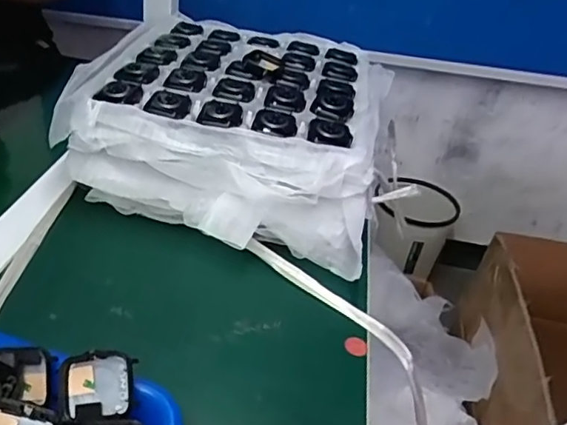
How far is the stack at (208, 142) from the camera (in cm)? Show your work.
Edges: (62, 90), (373, 179)
Actual span: about 32.7 cm
Span in the image = sqrt((373 - 62)^2 + (179 - 90)^2) = 323 px
Focal length: about 530 px
Depth = focal length * actual span / span in the image = 530 * 32.7 / 323 = 53.7 cm
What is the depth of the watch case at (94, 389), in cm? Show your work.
Edges: (62, 385), (132, 384)
Actual span: about 4.0 cm
Span in the image = sqrt((132 - 62)^2 + (385 - 384)^2) = 70 px
Depth = focal length * actual span / span in the image = 530 * 4.0 / 70 = 30.3 cm
